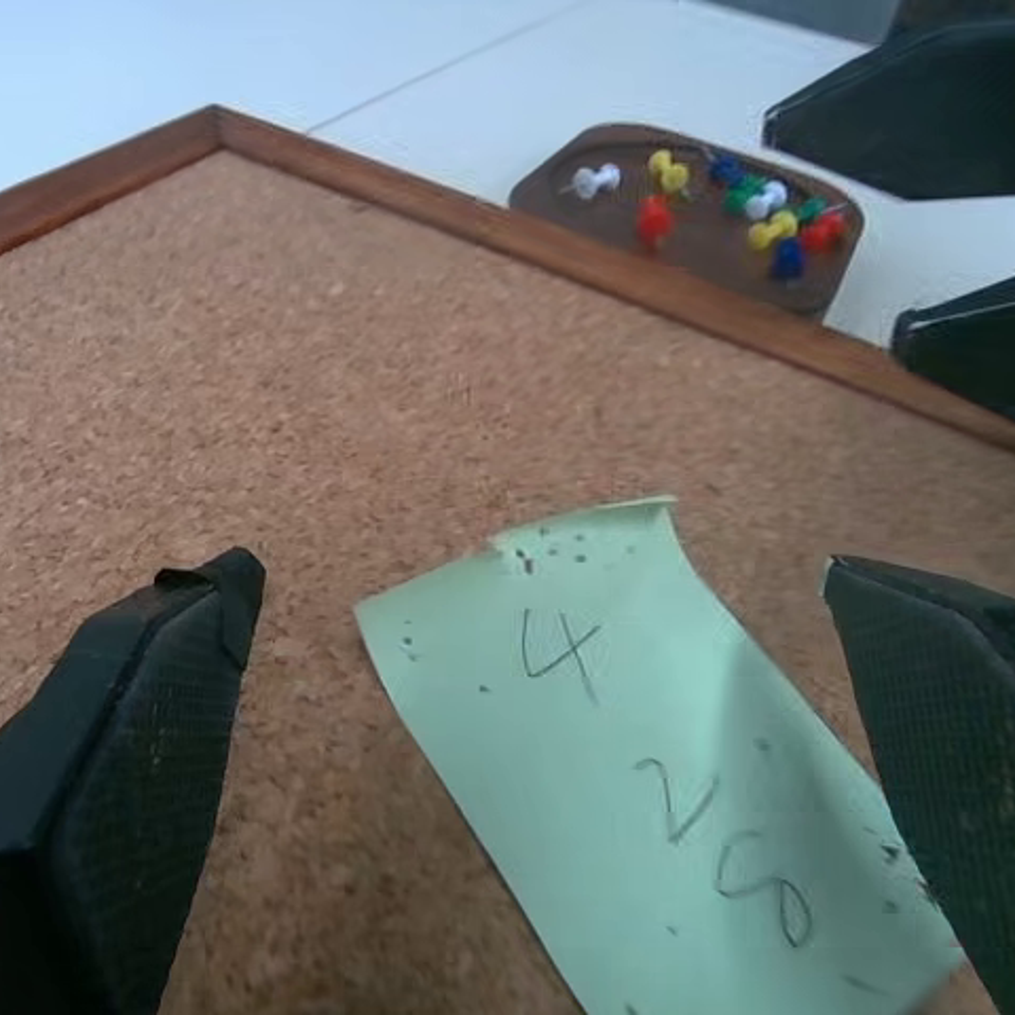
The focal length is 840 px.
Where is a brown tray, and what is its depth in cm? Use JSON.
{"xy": [709, 242], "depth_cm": 21.5}
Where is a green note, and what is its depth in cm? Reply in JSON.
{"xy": [698, 851], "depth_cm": 9.9}
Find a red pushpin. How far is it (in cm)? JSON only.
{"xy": [656, 220], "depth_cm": 21.1}
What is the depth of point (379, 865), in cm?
9.4
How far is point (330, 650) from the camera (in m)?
0.11
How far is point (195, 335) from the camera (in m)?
0.16
